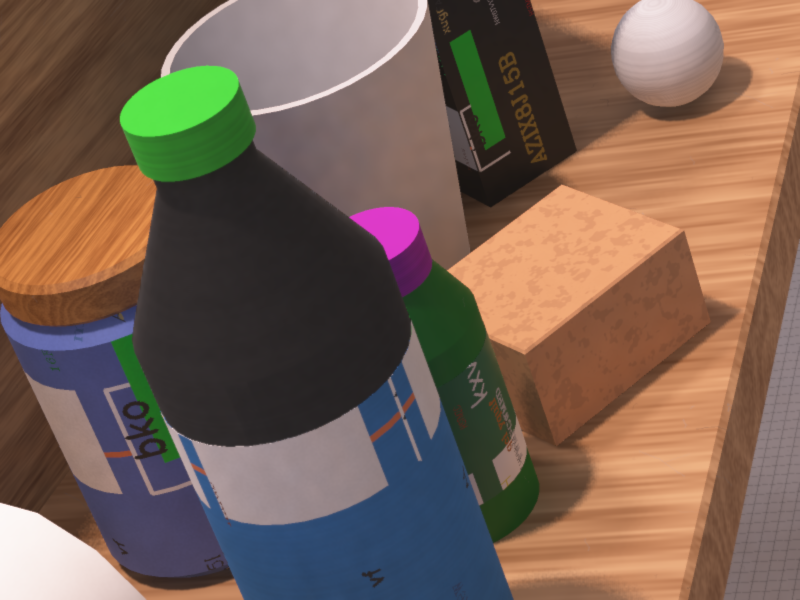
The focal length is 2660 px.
Of the point at (674, 524) and the ball @ (667, 51), the shallower in depth is the point at (674, 524).
The straight-line distance between the ball @ (667, 51) and the box @ (581, 305) is 15.6 cm.
Straight-line distance, the bottle @ (292, 370) to the point at (443, 211): 24.8 cm.
